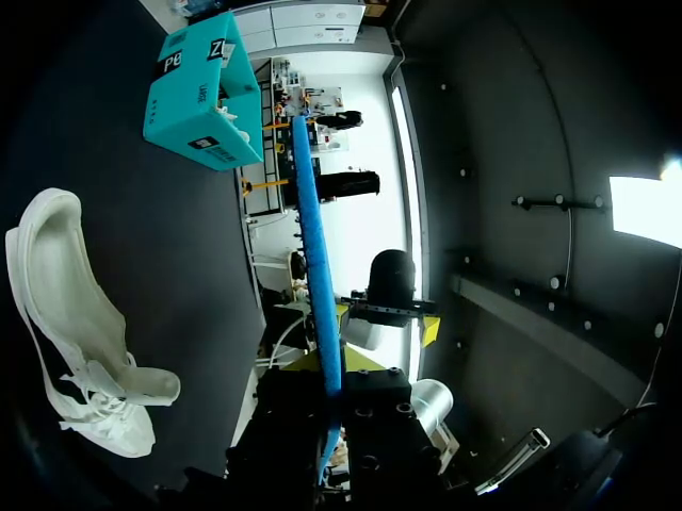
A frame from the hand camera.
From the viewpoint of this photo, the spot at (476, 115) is 2101 mm away.
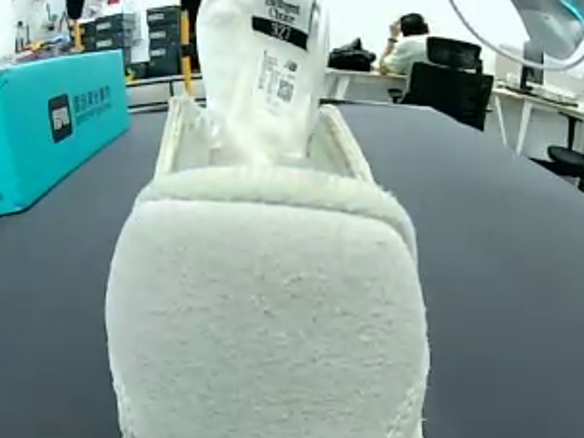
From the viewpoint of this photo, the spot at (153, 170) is 464 mm away.
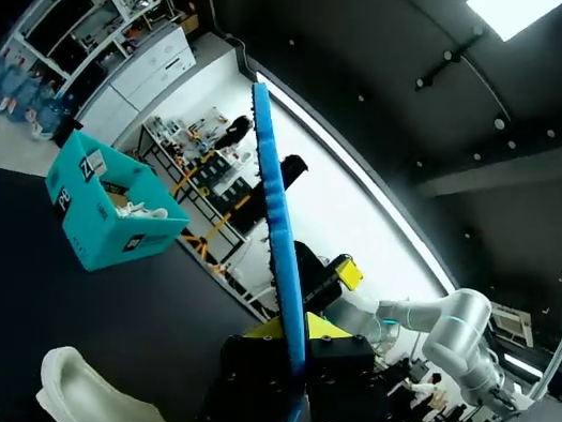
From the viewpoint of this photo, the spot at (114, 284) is 378 mm away.
